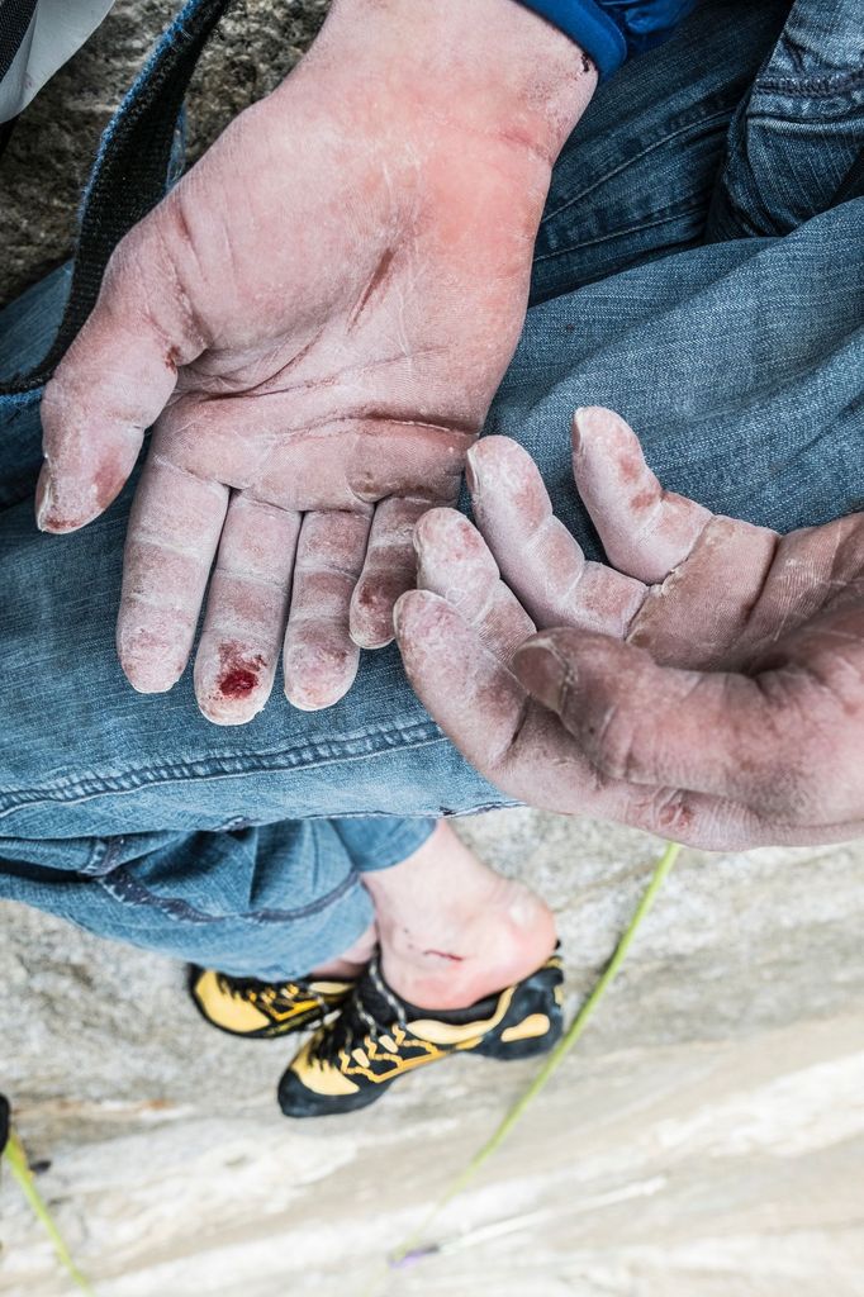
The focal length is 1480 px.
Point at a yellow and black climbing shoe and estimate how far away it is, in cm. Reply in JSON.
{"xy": [414, 1040], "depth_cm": 119.1}
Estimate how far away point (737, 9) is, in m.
0.864
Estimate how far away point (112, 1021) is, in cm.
128.9
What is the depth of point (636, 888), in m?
1.330
